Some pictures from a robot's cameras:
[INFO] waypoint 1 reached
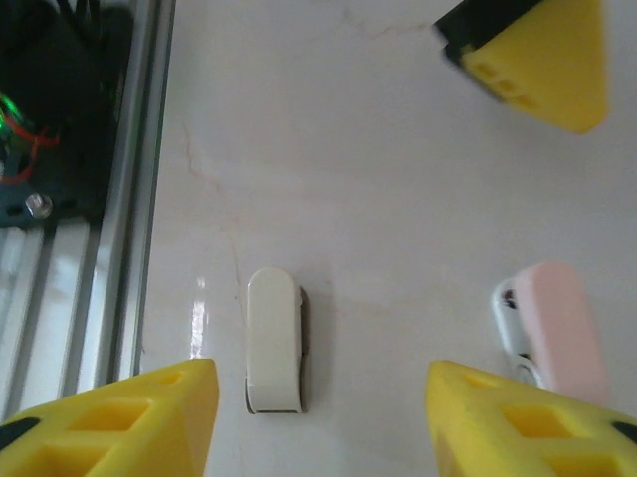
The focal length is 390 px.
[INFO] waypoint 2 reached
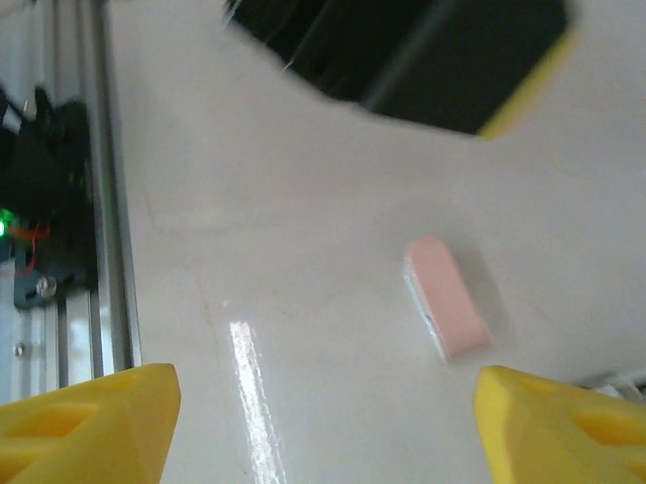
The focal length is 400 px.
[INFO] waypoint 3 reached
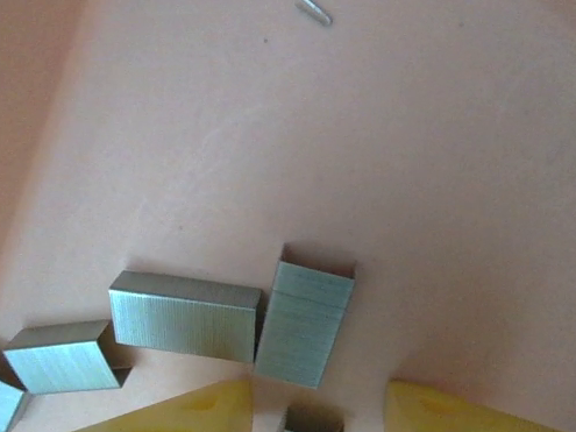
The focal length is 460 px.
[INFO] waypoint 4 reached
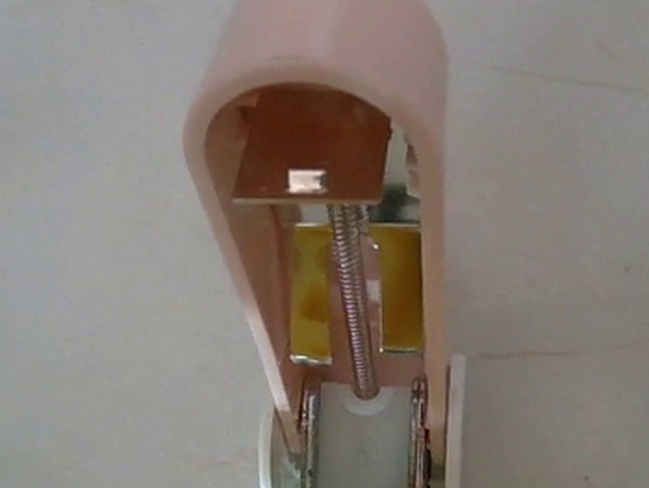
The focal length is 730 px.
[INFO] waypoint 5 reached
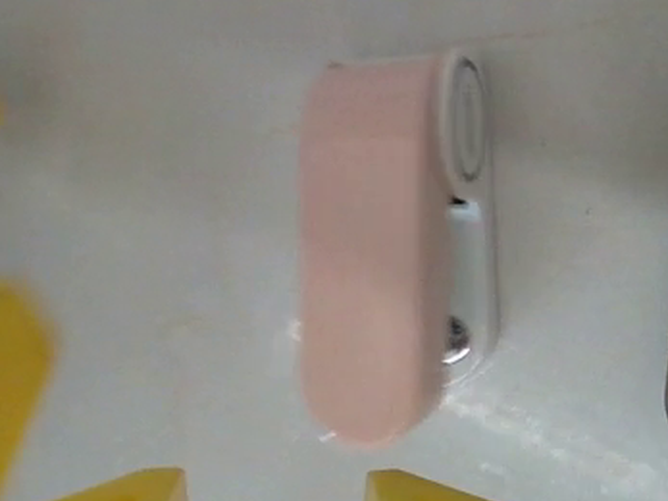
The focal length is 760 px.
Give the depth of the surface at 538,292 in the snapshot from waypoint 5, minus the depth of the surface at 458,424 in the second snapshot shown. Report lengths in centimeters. -6.4 cm
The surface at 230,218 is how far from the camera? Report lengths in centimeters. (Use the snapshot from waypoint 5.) 17.4 cm
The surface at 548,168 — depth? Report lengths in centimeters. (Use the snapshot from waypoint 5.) 14.1 cm
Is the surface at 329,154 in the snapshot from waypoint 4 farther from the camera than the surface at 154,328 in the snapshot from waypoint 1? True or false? False
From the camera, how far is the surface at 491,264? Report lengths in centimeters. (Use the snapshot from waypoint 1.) 21.3 cm
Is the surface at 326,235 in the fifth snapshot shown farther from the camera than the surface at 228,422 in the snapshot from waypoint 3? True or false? True
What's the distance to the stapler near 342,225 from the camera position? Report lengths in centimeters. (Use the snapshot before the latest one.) 7.6 cm
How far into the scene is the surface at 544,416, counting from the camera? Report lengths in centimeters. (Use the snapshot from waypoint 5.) 15.3 cm
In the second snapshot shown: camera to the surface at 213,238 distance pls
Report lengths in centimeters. 29.2 cm
